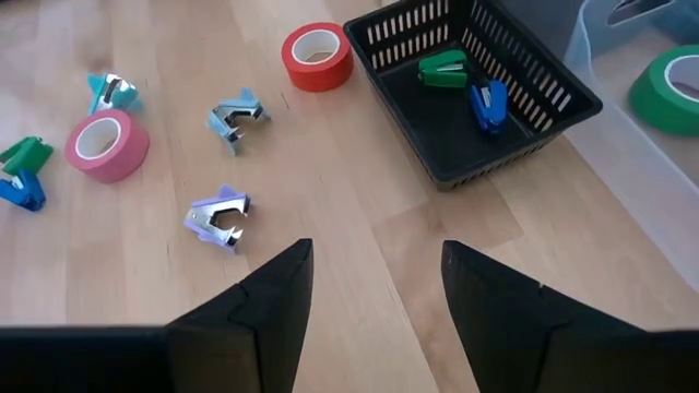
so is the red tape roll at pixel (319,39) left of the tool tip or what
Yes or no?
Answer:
yes
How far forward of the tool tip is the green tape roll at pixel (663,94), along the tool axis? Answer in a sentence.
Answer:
Depth-wise, along the approach, the green tape roll at pixel (663,94) lies in front of the fingers by 15.3 cm.
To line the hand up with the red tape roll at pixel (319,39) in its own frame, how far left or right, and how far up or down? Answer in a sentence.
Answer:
The alignment correction needed for the red tape roll at pixel (319,39) in the end effector's frame is 3.8 cm left and 7.5 cm up.
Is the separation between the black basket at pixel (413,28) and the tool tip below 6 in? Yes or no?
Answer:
no
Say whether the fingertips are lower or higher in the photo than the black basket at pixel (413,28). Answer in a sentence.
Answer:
In the photo, the fingertips appear lower than the black basket at pixel (413,28).
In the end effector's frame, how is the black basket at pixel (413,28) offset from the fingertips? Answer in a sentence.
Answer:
The fingertips will meet the black basket at pixel (413,28) after a gripper-frame move of 4.3 cm right, 8.2 cm up and 22.8 cm forward.
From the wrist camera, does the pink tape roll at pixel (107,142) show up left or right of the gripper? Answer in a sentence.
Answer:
The pink tape roll at pixel (107,142) lies to the gripper's left.
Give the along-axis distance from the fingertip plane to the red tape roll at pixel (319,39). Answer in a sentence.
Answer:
Along the tool axis, the red tape roll at pixel (319,39) sits beyond the tool tip by 26.0 cm.
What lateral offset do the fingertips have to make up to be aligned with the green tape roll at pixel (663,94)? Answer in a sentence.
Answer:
The left-right offset of the green tape roll at pixel (663,94) with respect to the end effector is 20.4 cm right.
